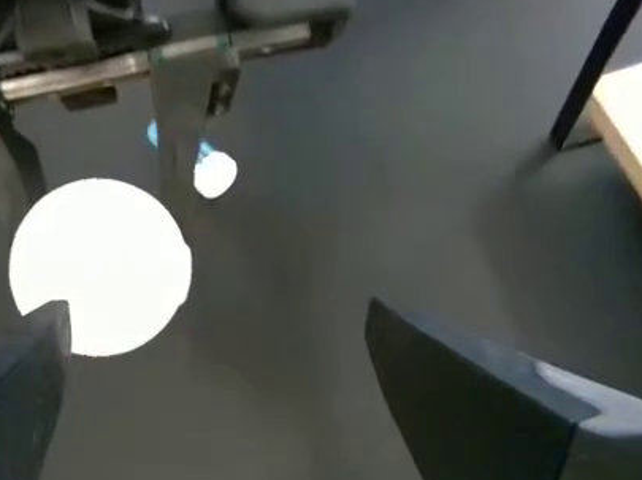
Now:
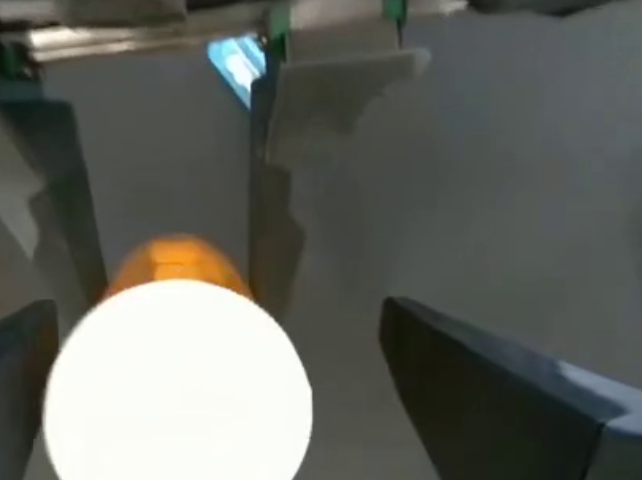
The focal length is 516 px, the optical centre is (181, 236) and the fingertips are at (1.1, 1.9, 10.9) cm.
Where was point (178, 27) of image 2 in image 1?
[95, 68]
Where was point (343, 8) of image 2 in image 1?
[193, 46]
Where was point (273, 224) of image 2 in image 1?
[173, 186]
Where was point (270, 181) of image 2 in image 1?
[165, 155]
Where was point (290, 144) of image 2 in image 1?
[171, 124]
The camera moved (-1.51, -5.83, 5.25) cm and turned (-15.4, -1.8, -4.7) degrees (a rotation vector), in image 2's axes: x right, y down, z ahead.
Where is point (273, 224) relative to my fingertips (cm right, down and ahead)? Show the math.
Same point in image 1: (173, 186)
Lens distortion: small
Without the rotation = (173, 186) rotated by (15.4, 1.8, 4.7) degrees = (200, 39)
Disparity in y = 39 - 224 = -185 px
Pixels from centre = 39 - 236 = -197 px
Depth = (focal length · move down - pixels from centre · move ahead) / disparity = (516 · (-5.83) - (-197) · 5.25) / (-185) = (-3008.28 - (-1034.25)) / (-185) = -1974.03 / (-185) = 10.7 cm
Right of the camera = (x - centre x) · depth / focal length = (273 - 181) · 10.7 / 516 = 1.9 cm
Down from the camera = (y - centre y) · depth / focal length = (224 - 236) · 10.7 / 516 = -0.2 cm
From the fingertips = (right, down, depth) - fingertips = (1.9, -0.2, 10.7) - (1.1, 1.9, 10.9) = (0.8, -2.1, -0.2) cm
Between the fingers? no
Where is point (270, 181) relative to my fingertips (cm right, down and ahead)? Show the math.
Same point in image 1: (165, 155)
Lens distortion: small
Without the rotation = (165, 155) rotated by (15.4, 1.8, 4.7) degrees = (194, 3)
Disparity in y = 3 - 181 = -178 px
Pixels from centre = 3 - 236 = -233 px
Depth = (focal length · move down - pixels from centre · move ahead) / disparity = (516 · (-5.83) - (-233) · 5.25) / (-178) = (-3008.28 - (-1223.25)) / (-178) = -1785.03 / (-178) = 10.0 cm
Right of the camera = (x - centre x) · depth / focal length = (270 - 181) · 10.0 / 516 = 1.7 cm
Down from the camera = (y - centre y) · depth / focal length = (181 - 236) · 10.0 / 516 = -1.1 cm
From the fingertips = (right, down, depth) - fingertips = (1.7, -1.1, 10.0) - (1.1, 1.9, 10.9) = (0.6, -3.0, -0.9) cm
Between the fingers? no
